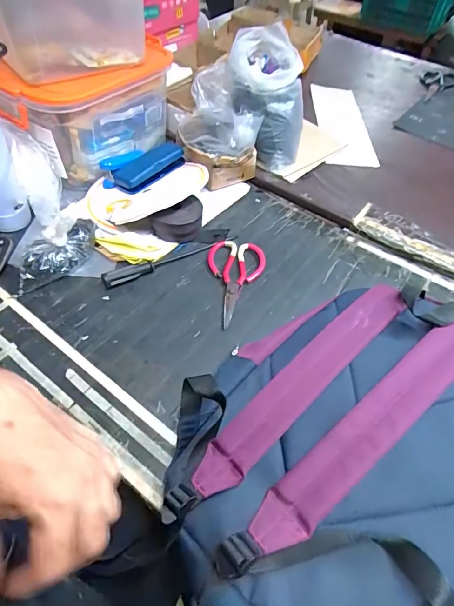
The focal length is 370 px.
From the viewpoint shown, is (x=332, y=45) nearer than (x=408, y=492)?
No

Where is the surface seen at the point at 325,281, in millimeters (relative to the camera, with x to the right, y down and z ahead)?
(177, -39, 656)

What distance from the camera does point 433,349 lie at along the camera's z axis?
44.3 cm

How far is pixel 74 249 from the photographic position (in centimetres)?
62.0

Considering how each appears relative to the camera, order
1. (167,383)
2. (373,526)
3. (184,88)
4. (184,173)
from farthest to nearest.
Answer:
(184,88), (184,173), (167,383), (373,526)

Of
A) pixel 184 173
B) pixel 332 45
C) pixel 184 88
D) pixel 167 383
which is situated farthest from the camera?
pixel 332 45

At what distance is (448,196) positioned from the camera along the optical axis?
78.7cm

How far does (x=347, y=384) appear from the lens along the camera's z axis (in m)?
0.43

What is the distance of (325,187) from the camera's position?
0.79 m

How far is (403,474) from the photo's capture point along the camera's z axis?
0.38m

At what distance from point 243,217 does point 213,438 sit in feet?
1.53

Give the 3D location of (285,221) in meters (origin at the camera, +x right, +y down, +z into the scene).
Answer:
(0.122, -0.170, 0.762)

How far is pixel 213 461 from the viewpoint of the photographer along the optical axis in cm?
41.0

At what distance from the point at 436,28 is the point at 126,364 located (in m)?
2.71

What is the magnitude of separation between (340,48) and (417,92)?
37.3 cm

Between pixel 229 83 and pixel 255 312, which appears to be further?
pixel 229 83

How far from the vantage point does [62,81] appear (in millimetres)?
631

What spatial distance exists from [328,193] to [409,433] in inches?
21.07

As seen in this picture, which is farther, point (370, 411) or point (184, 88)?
point (184, 88)

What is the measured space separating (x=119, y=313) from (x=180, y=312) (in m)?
0.10

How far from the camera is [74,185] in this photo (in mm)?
755

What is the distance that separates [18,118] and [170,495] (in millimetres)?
665

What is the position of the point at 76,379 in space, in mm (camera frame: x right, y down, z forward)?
(-211, 107, 513)
